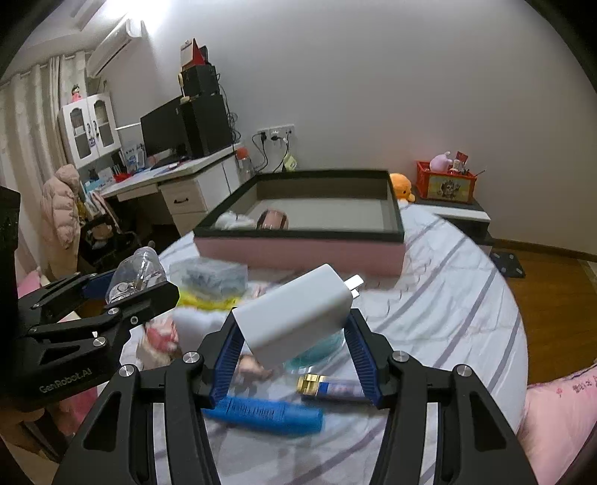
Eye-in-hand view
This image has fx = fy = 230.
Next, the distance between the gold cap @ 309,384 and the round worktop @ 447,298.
0.172 m
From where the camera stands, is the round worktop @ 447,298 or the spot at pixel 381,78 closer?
The round worktop @ 447,298
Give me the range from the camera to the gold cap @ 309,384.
0.156 m
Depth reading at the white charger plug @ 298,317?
0.089 m
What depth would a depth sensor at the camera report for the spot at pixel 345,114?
1.117 m
